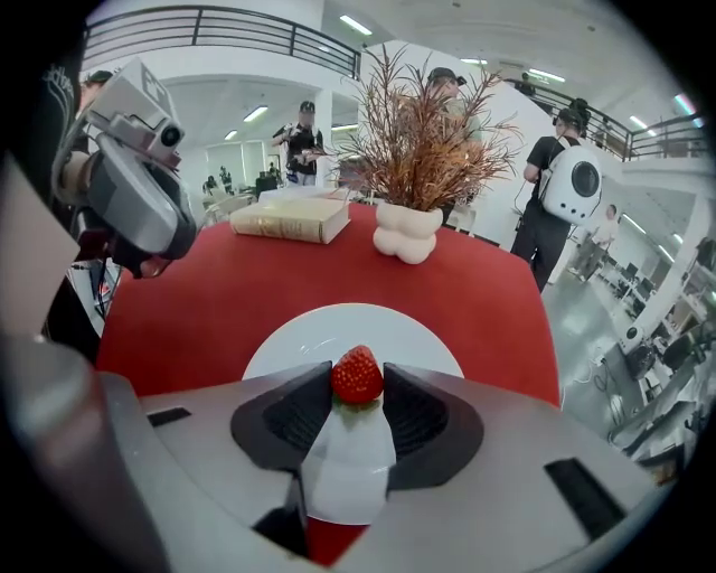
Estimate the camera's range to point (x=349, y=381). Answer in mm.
About 101mm.
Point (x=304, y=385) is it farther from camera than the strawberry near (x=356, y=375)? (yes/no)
No.
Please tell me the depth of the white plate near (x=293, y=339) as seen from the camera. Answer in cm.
About 12.3cm.
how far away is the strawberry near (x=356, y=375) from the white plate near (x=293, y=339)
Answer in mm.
About 55mm.
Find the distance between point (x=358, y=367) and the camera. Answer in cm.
About 10.4cm.
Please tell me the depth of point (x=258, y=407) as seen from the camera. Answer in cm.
About 5.0cm.
